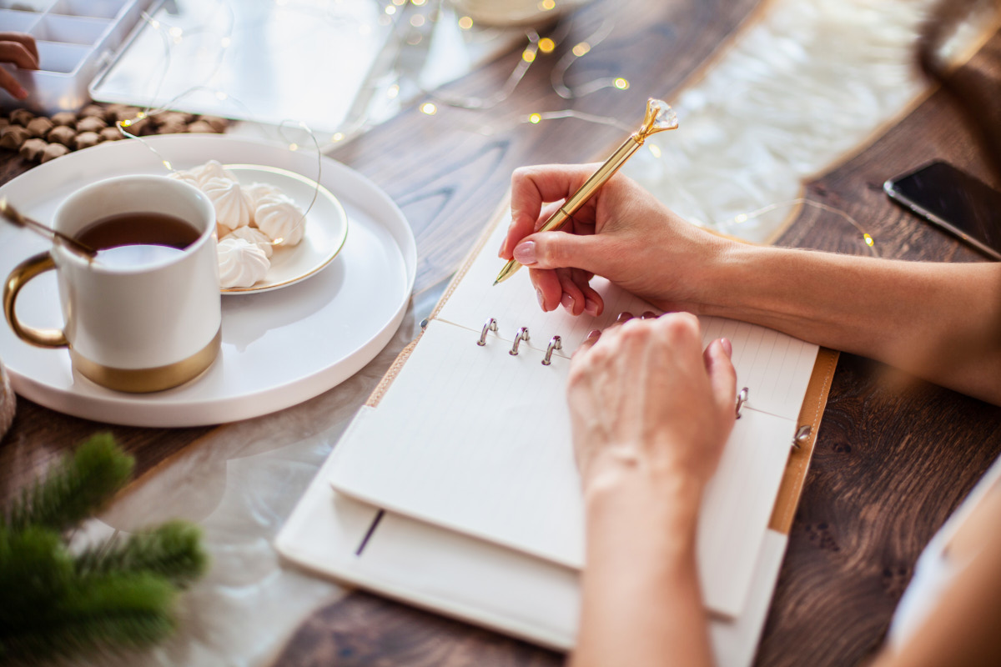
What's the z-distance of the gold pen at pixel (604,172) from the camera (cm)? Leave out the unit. 37.5
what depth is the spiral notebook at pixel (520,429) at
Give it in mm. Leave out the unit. 338
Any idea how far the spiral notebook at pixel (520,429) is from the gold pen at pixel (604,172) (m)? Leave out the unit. 0.113
